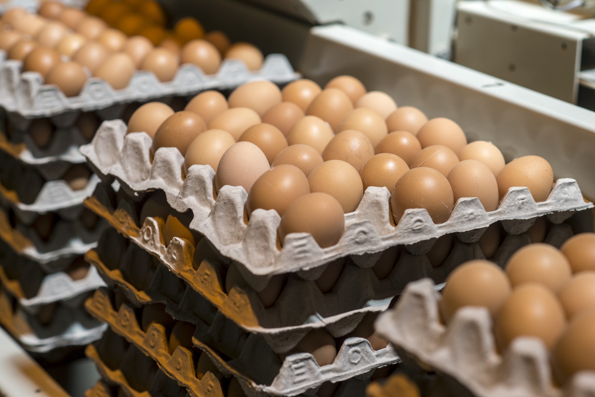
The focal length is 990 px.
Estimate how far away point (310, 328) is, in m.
0.766
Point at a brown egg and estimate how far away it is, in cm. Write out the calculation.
Pixel: (475, 288)
Edges: (440, 300), (507, 278)
Span in the image = sqrt((507 - 440)^2 + (300 - 278)^2) = 71 px
Actual span: about 4.5 cm
Distance from the camera = focal length * actual span / span in the image = 990 * 4.5 / 71 = 62.7 cm
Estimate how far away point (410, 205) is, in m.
0.783
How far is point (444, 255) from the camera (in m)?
0.831
